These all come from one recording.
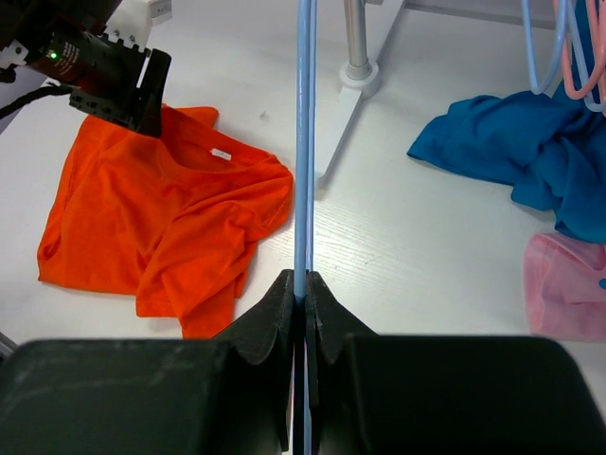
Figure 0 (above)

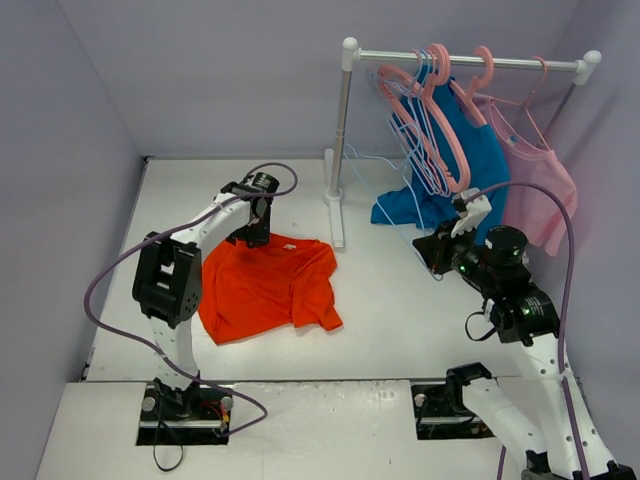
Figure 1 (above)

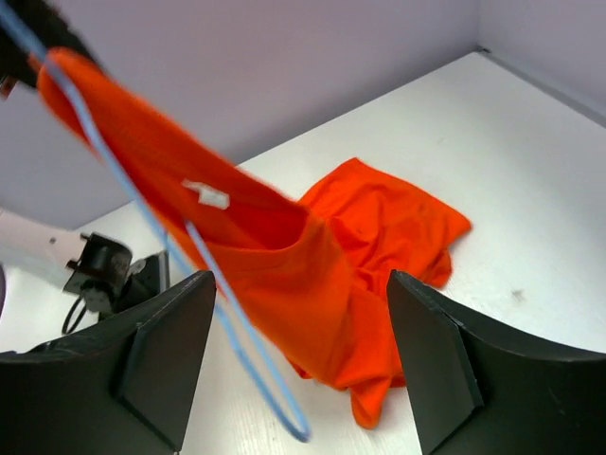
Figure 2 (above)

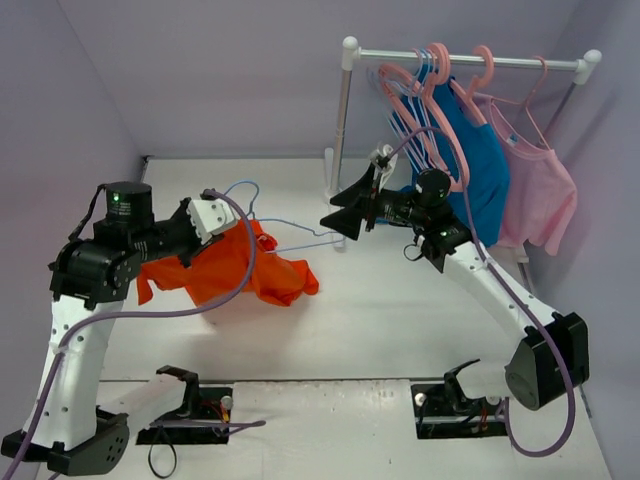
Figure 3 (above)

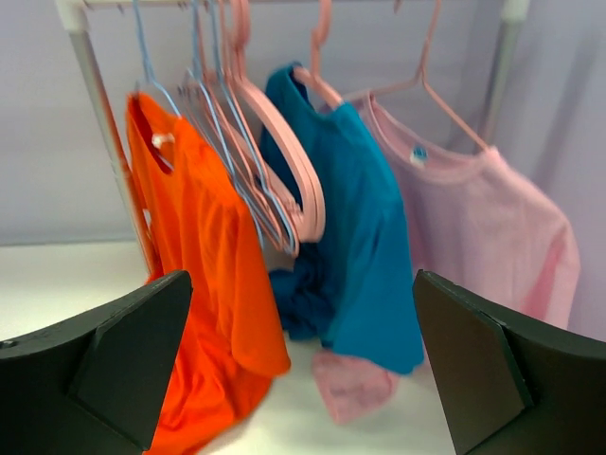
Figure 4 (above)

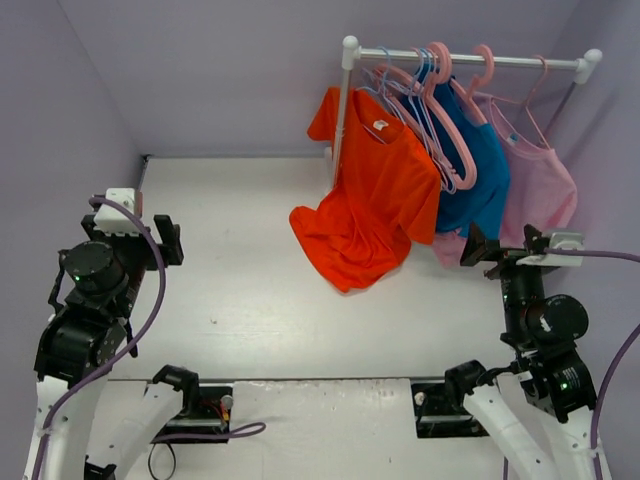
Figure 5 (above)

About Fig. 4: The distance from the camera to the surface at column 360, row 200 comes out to 37.0 cm.
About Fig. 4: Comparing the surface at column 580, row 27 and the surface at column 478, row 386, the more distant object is the surface at column 580, row 27.
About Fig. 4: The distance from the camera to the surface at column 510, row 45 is 39.2 cm.
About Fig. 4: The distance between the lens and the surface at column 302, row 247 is 67.8 cm.
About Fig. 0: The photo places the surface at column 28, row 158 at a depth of 63.6 cm.
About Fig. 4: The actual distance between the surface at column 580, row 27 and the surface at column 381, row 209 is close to 30.1 cm.
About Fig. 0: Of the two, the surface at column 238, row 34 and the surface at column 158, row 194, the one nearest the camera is the surface at column 158, row 194.
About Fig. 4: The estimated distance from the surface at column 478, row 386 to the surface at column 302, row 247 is 58.7 cm.
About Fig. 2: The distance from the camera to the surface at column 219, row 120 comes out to 72.6 cm.
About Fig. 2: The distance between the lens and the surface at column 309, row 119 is 78.3 cm.
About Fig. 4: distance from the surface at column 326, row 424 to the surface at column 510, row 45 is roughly 50.3 cm
